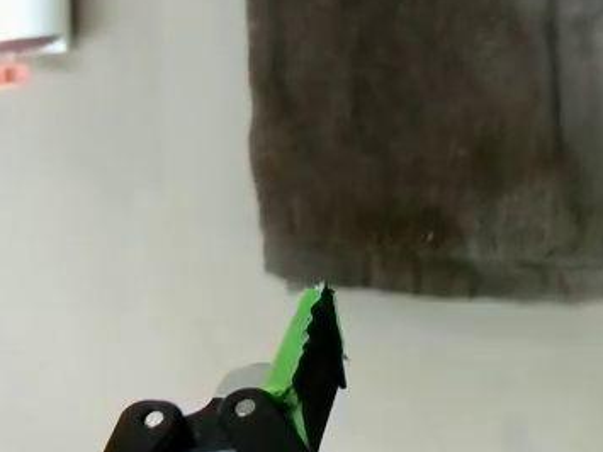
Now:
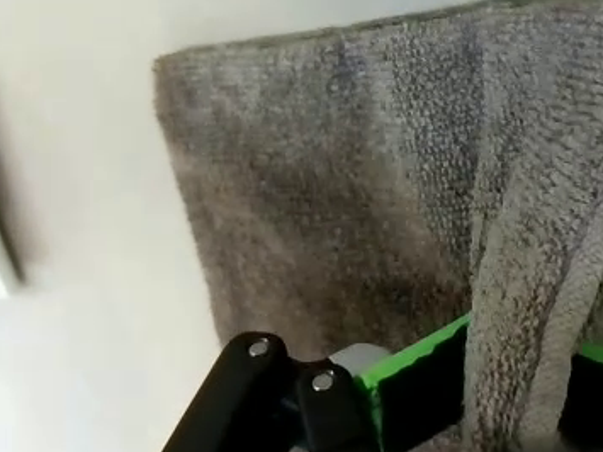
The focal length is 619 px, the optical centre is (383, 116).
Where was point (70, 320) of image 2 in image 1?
[127, 93]
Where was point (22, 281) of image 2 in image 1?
[81, 49]
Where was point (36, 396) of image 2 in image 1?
[30, 182]
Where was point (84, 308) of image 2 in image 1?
[153, 81]
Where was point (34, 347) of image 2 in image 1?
[59, 123]
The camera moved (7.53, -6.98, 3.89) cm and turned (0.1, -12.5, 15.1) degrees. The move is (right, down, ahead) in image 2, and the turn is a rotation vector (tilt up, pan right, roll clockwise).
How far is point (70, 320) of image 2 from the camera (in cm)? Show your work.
In image 1: (127, 93)
Lens distortion: too large to triangulate
Estimated depth ≈ 21.7 cm
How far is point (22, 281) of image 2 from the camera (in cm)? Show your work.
In image 1: (81, 49)
Lens distortion: too large to triangulate
Estimated depth ≈ 22.4 cm
